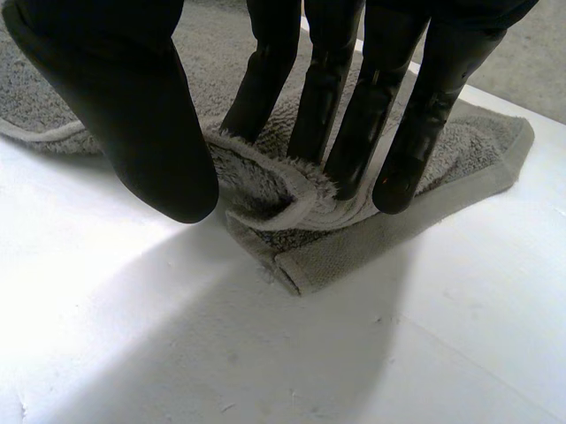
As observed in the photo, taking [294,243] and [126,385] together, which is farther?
[294,243]

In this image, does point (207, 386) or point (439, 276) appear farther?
point (439, 276)

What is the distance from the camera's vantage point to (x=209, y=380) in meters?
0.098

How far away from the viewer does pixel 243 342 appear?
10.9 centimetres

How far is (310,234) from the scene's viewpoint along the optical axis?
0.461ft

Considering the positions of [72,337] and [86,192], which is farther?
[86,192]

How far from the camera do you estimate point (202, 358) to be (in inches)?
4.02

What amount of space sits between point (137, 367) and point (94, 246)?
4.8cm

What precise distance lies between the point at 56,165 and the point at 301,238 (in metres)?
0.108

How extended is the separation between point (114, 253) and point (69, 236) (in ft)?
0.058

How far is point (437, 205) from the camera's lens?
0.197 m

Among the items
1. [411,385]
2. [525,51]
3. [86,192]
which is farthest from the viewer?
[525,51]

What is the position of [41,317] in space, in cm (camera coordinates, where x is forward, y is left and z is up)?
(10.0, 6.9, -3.1)

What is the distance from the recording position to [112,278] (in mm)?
114

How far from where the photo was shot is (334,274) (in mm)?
136

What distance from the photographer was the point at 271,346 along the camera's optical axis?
110 millimetres

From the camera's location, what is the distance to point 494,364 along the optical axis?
5.03 inches

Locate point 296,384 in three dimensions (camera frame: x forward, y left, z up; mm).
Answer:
(103, -5, -52)

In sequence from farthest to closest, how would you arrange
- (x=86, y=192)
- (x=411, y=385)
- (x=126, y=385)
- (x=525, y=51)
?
(x=525, y=51) > (x=86, y=192) > (x=411, y=385) > (x=126, y=385)

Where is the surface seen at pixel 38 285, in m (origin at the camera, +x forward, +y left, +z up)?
(0.107, 0.075, -0.024)

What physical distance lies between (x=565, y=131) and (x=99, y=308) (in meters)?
0.594

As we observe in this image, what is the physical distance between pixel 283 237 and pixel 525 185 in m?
0.226

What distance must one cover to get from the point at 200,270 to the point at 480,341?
0.111 m
